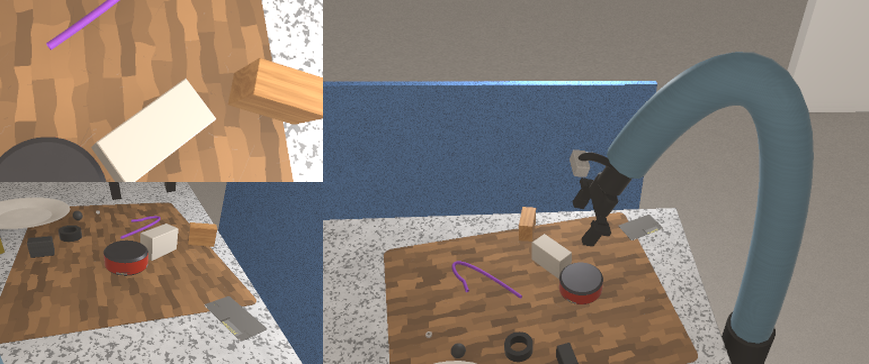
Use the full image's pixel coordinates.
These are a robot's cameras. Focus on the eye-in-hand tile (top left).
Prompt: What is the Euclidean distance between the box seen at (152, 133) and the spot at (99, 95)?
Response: about 70 millimeters

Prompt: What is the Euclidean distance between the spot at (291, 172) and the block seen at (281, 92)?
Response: about 78 millimeters

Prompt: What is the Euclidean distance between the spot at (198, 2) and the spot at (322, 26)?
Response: about 121 millimeters

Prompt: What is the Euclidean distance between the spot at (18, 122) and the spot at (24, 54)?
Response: about 55 millimeters

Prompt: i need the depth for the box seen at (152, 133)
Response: about 244 millimeters

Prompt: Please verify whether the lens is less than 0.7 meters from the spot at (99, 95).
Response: yep

